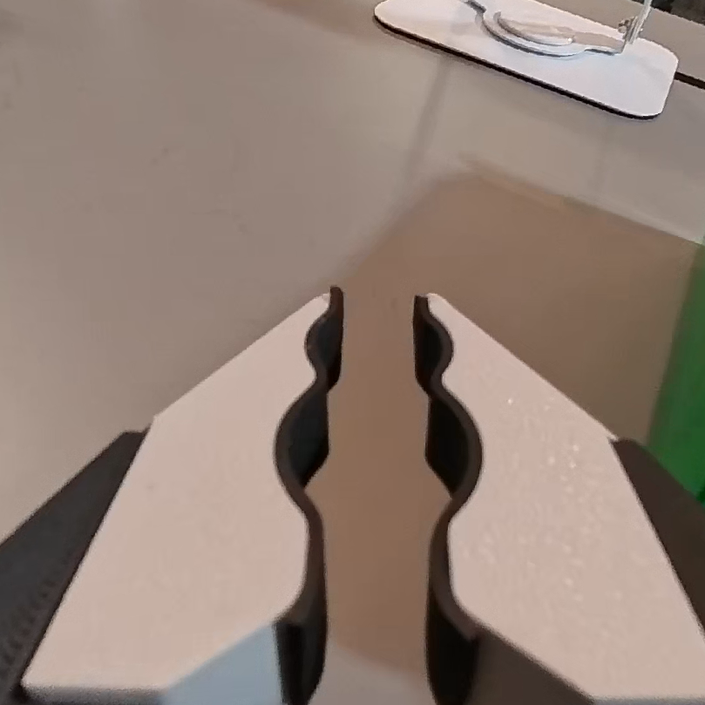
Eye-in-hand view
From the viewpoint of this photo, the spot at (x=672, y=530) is 8 centimetres away.
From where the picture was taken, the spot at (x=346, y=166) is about 37 centimetres away.
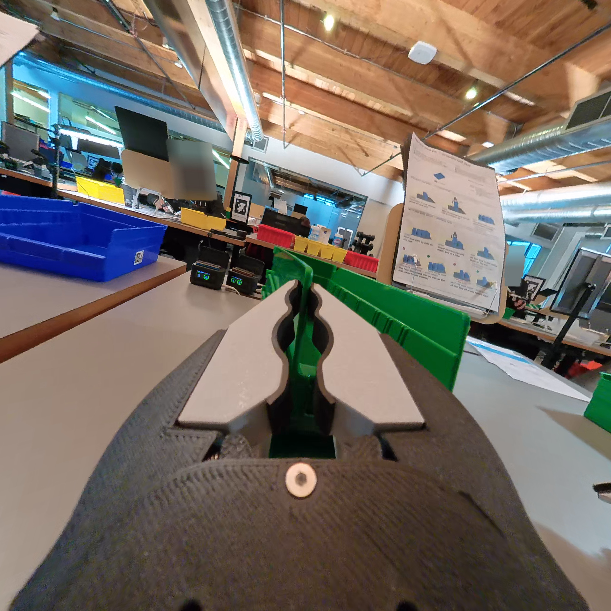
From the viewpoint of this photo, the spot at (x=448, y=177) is 68 centimetres away.
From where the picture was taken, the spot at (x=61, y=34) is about 484 centimetres away.
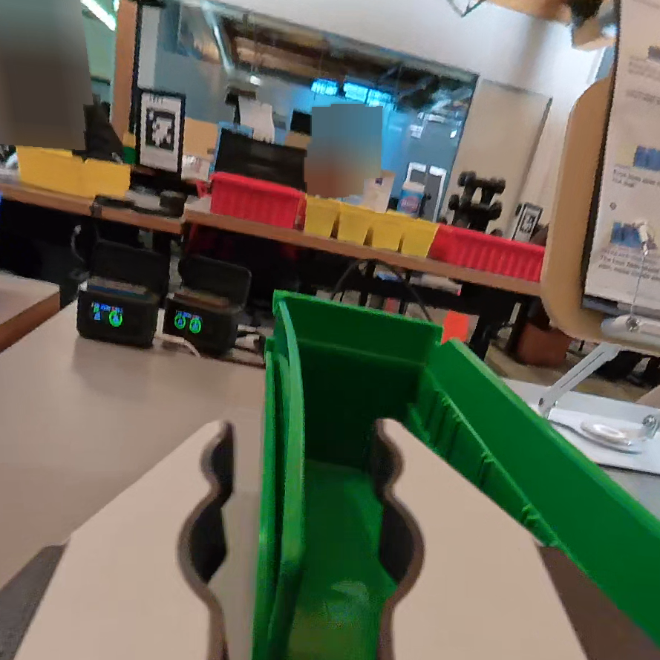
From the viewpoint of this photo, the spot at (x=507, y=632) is 7 centimetres away.
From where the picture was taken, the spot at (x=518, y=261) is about 207 centimetres away.
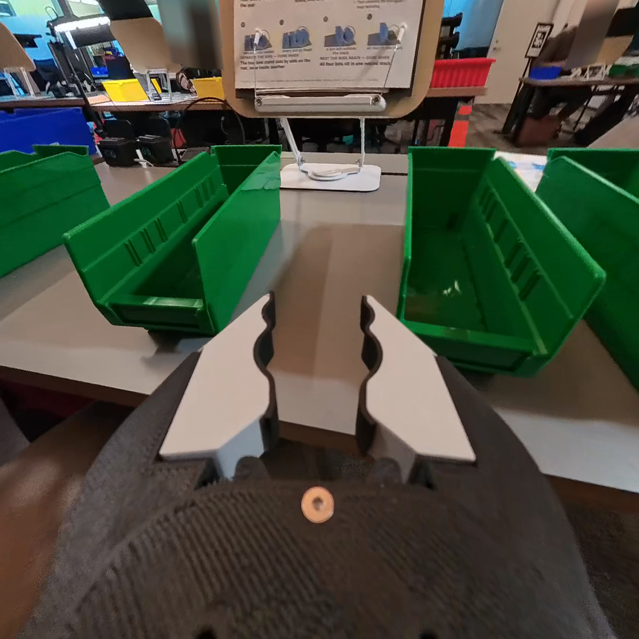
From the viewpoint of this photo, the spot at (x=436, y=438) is 7 centimetres away.
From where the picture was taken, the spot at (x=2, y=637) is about 20 centimetres away.
